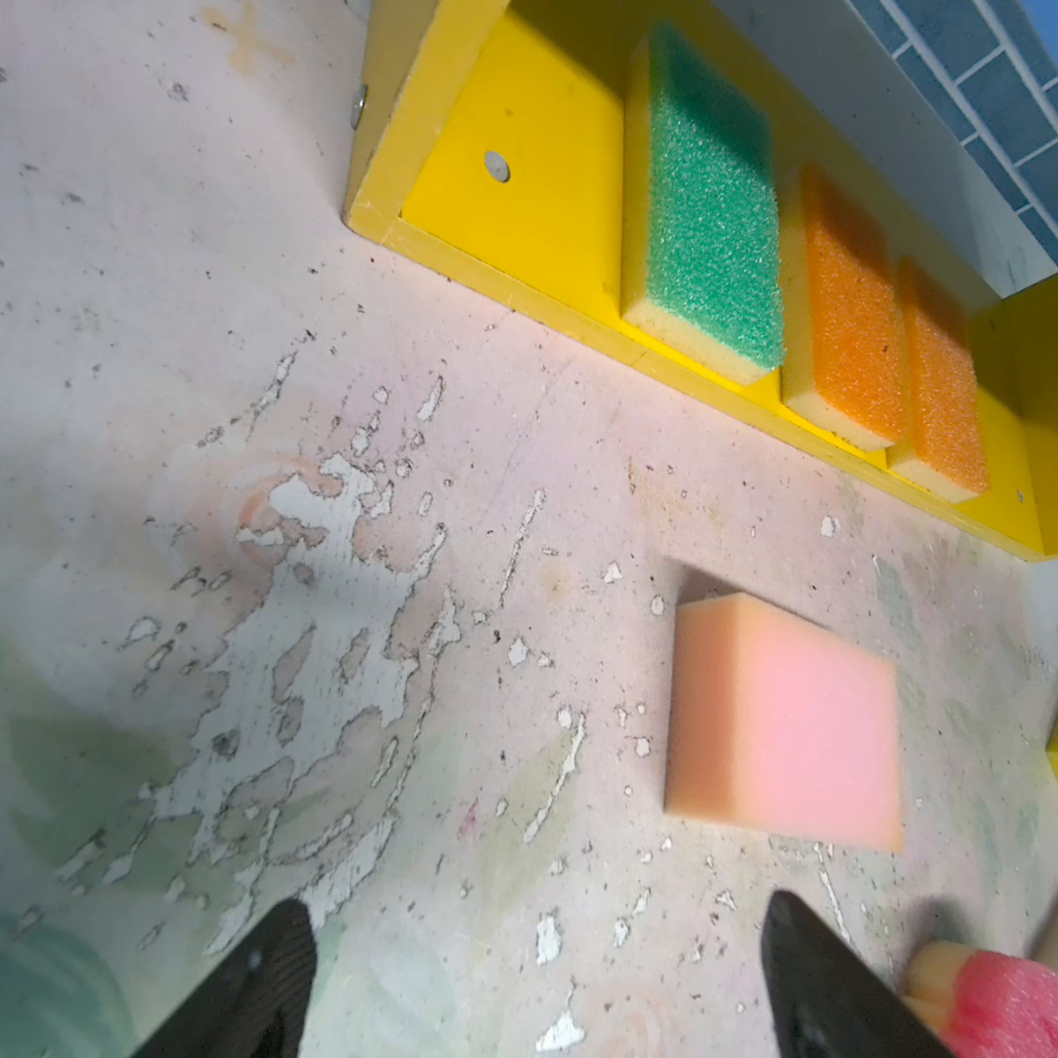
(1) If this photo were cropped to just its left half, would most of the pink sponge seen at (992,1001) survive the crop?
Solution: No
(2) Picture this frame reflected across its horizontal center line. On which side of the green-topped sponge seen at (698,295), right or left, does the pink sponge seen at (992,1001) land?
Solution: Right
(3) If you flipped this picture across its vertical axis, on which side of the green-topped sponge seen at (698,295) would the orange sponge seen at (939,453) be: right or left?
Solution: Left
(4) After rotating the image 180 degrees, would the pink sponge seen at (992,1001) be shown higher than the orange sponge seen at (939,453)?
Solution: Yes
